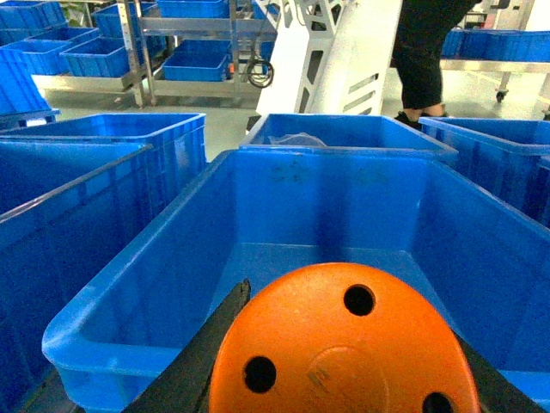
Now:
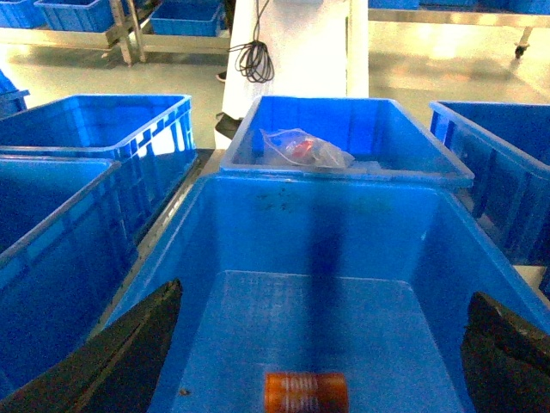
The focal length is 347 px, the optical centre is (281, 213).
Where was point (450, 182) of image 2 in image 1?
[439, 156]
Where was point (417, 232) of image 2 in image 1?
[412, 201]
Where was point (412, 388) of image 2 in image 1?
hidden
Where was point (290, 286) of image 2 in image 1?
[299, 254]
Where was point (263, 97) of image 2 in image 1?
[270, 114]
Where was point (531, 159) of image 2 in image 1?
[507, 142]
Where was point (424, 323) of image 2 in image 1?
[423, 279]
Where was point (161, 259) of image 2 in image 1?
[198, 187]
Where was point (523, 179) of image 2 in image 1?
[502, 160]
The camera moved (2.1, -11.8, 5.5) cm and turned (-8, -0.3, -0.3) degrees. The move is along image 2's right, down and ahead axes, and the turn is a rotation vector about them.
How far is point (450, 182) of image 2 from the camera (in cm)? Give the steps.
In image 1: (439, 156)
Lens distortion: small
With the camera's turn undone = (439, 156) rotated by (8, 0.3, 0.3) degrees = (447, 105)
Parallax in y = 105 − 182 = -77 px
Pixels from centre = 105 − 213 = -108 px
Depth = (focal length × move down − pixels from centre × move ahead) / parallax = (347 × (-11.8) − (-108) × 5.5) / (-77) = (-4094.6 − (-594)) / (-77) = -3500.6 / (-77) = 45.5 cm
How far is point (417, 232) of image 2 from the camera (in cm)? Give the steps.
In image 1: (412, 201)
Lens distortion: small
With the camera's turn undone = (412, 201) rotated by (8, 0.3, 0.3) degrees = (416, 153)
Parallax in y = 153 − 232 = -79 px
Pixels from centre = 153 − 213 = -60 px
Depth = (focal length × move down − pixels from centre × move ahead) / parallax = (347 × (-11.8) − (-60) × 5.5) / (-79) = (-4094.6 − (-330)) / (-79) = -3764.6 / (-79) = 47.7 cm
